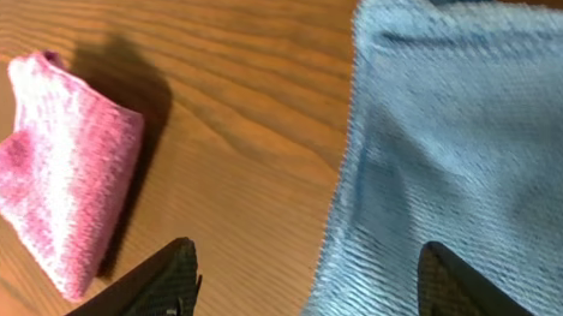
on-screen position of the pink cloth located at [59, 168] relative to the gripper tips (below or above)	above
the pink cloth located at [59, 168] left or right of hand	left
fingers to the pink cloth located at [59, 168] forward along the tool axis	15.9 cm
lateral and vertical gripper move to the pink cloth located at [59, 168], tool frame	left: 17.2 cm, down: 6.7 cm
